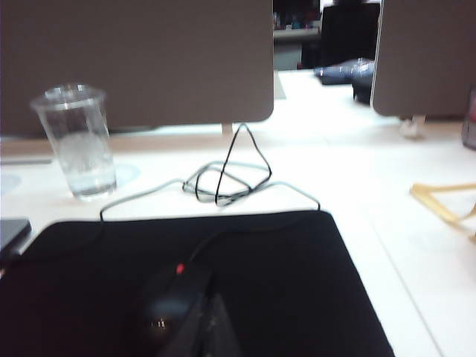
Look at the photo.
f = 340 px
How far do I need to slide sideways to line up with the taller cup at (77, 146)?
left by 8.6 inches
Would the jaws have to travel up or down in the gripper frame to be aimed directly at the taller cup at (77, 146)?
down
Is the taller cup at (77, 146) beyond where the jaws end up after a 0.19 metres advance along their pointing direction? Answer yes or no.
yes
